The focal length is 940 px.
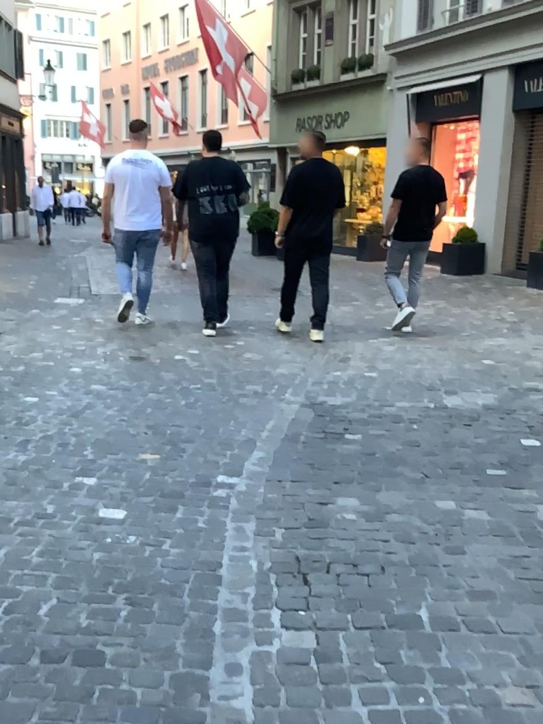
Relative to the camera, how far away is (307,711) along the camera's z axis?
90.6 inches

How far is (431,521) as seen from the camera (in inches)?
146

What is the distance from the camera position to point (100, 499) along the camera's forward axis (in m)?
3.82

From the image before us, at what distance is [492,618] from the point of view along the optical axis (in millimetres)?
2844

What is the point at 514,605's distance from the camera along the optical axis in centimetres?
294

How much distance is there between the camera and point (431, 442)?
4.81 metres

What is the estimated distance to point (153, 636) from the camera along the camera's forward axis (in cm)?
267

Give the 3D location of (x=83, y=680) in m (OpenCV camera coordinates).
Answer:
(-0.49, 0.83, 2.38)

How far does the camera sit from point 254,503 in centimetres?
389

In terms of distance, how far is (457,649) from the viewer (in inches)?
104
